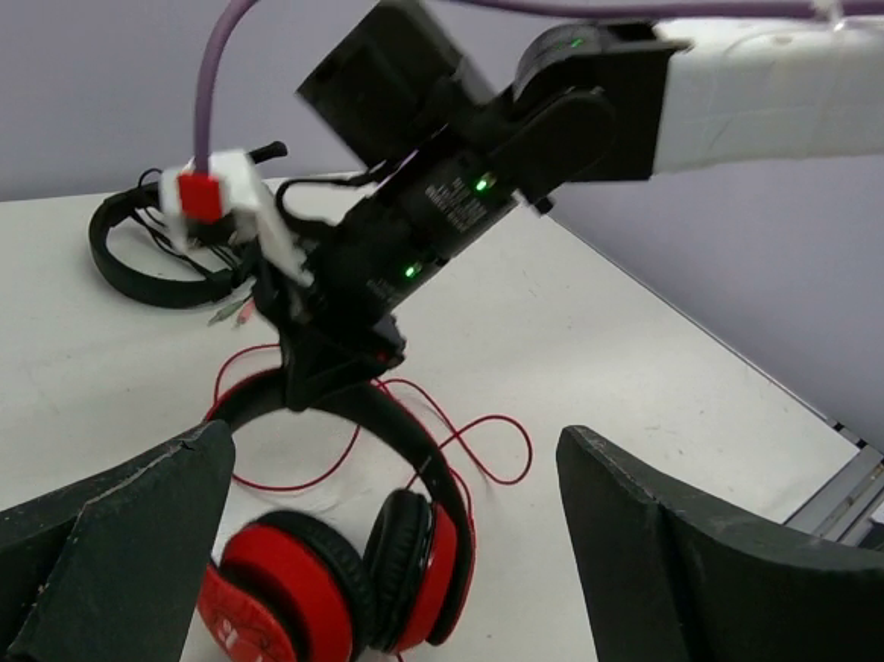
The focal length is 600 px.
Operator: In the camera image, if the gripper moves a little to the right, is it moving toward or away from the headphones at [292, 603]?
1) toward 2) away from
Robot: 2
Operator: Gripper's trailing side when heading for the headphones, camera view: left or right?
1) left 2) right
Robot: 2
